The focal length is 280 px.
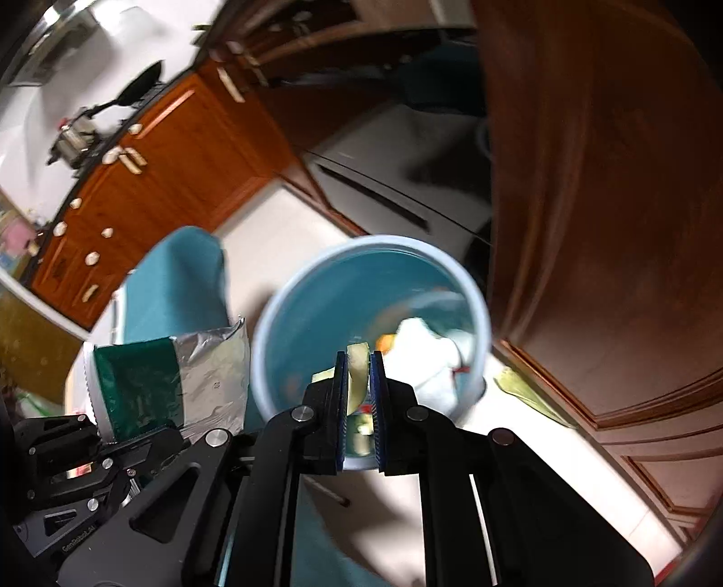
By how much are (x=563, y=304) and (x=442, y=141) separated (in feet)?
0.704

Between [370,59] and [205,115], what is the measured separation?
0.989 m

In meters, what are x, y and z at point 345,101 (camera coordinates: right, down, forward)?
(-0.016, -0.244, 0.297)

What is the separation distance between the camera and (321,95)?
32.6 centimetres

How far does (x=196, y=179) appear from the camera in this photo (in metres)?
0.959

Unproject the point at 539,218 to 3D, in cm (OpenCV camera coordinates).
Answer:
(15.5, -6.2, 19.5)

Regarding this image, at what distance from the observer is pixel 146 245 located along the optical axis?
3.165 ft

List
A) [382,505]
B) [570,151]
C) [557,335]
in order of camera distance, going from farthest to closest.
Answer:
[382,505]
[557,335]
[570,151]

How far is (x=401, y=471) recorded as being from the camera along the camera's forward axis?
0.065m

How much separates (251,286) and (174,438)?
95.0 centimetres

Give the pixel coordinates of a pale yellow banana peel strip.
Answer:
[357, 361]

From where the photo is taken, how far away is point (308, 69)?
0.939ft

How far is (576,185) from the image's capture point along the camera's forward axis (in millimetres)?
138

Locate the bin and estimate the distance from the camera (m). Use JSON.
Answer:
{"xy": [289, 289], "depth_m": 0.311}

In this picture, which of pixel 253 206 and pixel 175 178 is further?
pixel 253 206

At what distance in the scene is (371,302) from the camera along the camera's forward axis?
0.382 meters

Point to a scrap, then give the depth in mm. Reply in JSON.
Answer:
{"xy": [524, 393], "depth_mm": 502}

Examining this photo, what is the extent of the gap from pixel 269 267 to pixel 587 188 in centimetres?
101.0

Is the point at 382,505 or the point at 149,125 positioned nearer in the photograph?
the point at 382,505

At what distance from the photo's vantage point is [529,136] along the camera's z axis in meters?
0.142
